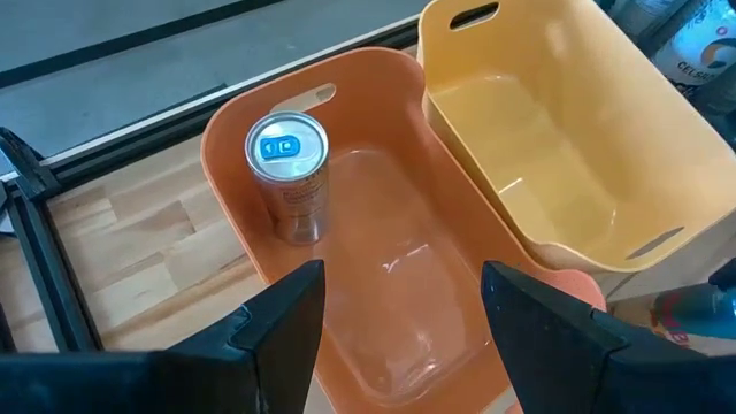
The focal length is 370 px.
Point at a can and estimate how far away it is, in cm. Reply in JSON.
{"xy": [288, 145], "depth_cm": 23.7}
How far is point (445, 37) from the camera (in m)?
0.363
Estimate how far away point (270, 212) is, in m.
0.286
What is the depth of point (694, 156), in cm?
32.6
